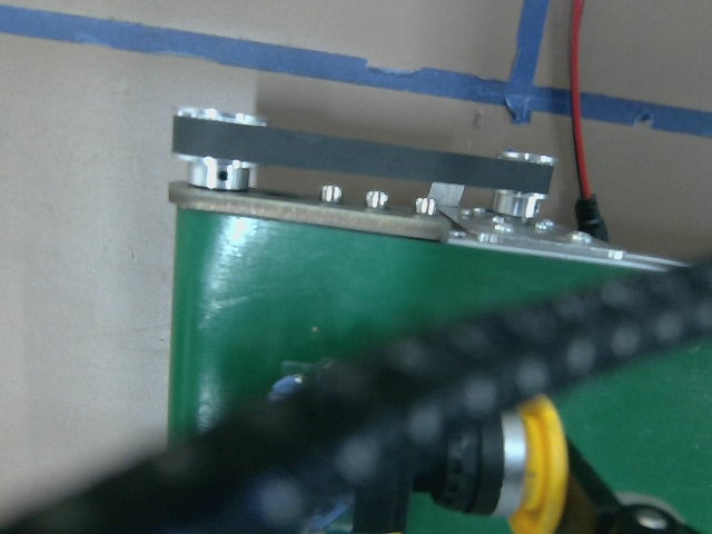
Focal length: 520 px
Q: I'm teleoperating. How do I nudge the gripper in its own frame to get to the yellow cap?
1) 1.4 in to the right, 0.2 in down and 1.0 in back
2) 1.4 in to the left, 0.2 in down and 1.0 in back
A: 1
